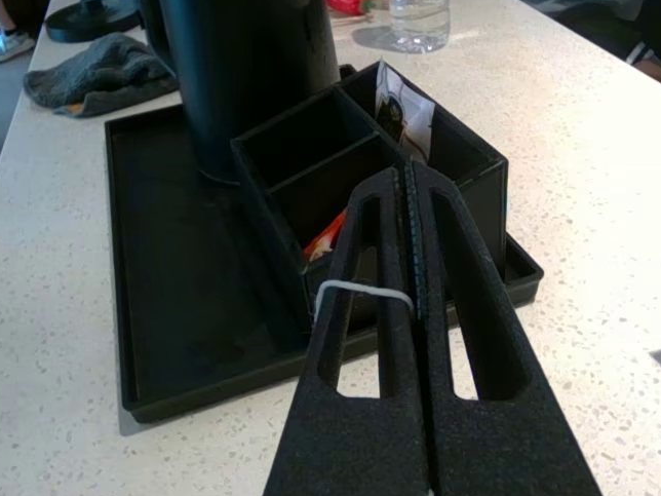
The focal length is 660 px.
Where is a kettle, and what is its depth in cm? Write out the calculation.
Location: (238, 28)
Endpoints: (171, 52), (330, 25)
Apparent span = sqrt((330 - 171)^2 + (52 - 25)^2) = 161 px
Actual span: about 11.8 cm
Depth = focal length * actual span / apparent span = 660 * 11.8 / 161 = 48.4 cm
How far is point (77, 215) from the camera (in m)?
0.524
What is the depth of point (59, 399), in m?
0.368
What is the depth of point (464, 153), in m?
0.368
